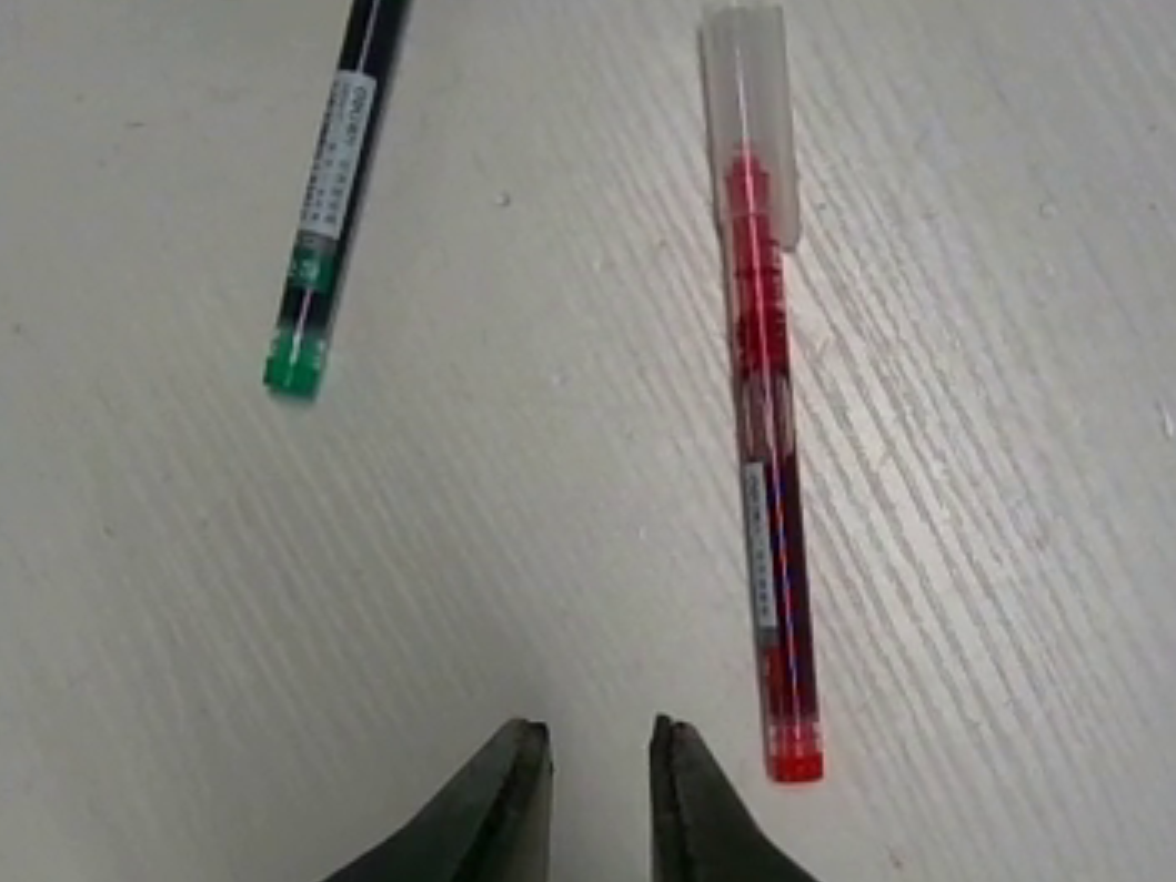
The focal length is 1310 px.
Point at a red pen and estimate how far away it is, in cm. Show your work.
Pixel: (744, 38)
Edges: (739, 7), (804, 779)
Apparent size = √((804 - 739)² + (779 - 7)²) = 775 px
Real size ≈ 14.3 cm
Distance = focal length × real size / apparent size = 1310 × 14.3 / 775 = 24.2 cm
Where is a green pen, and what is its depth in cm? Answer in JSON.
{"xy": [338, 198], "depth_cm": 23.8}
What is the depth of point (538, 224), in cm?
24.2
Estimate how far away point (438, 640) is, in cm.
24.3
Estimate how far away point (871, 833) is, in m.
0.242
